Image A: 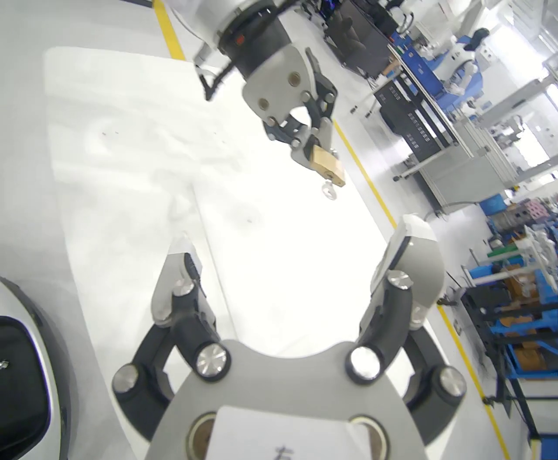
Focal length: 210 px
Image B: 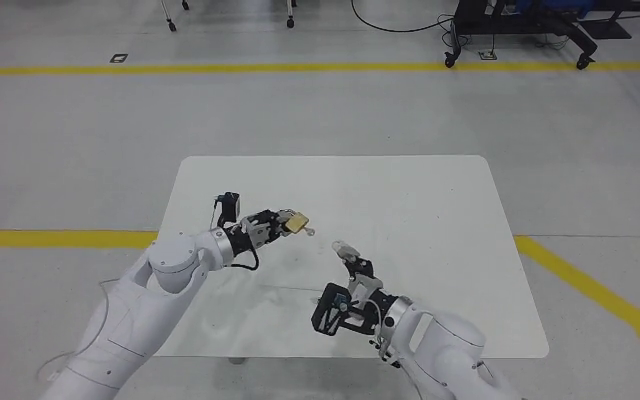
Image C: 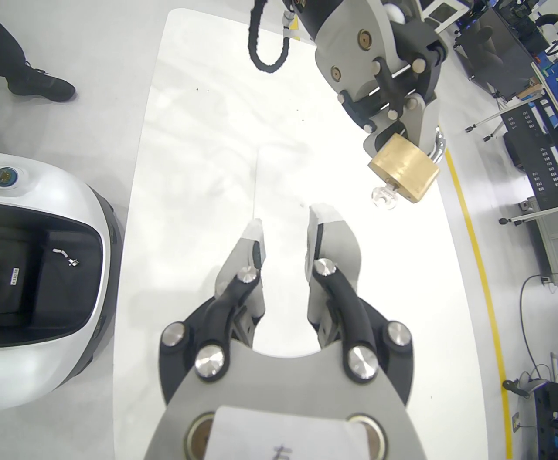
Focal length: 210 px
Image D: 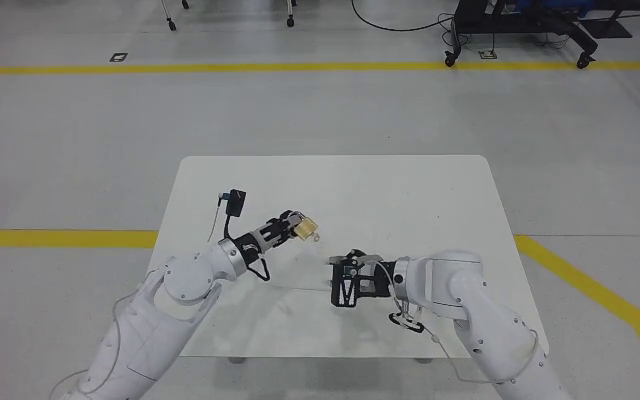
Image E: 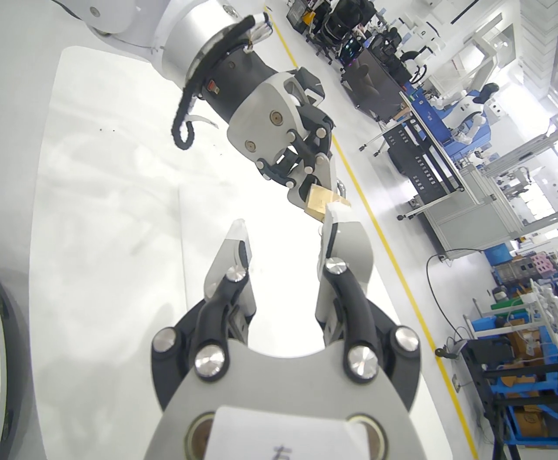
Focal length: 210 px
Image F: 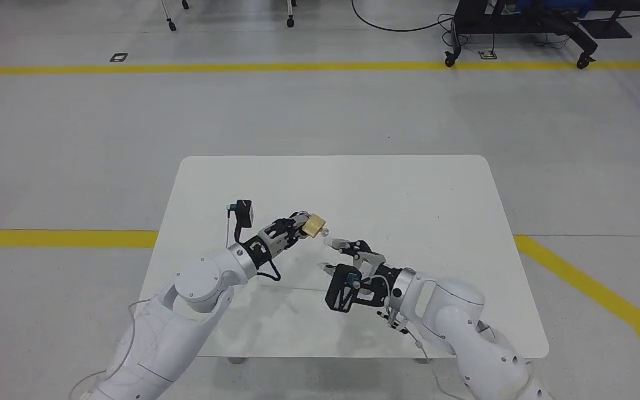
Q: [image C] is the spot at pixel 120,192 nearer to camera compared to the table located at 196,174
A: no
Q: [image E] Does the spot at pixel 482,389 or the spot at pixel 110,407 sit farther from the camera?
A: the spot at pixel 482,389
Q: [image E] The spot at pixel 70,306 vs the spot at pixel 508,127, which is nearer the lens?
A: the spot at pixel 70,306
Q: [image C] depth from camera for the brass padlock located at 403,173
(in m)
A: about 0.148 m
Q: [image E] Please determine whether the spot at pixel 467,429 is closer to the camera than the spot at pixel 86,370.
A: no
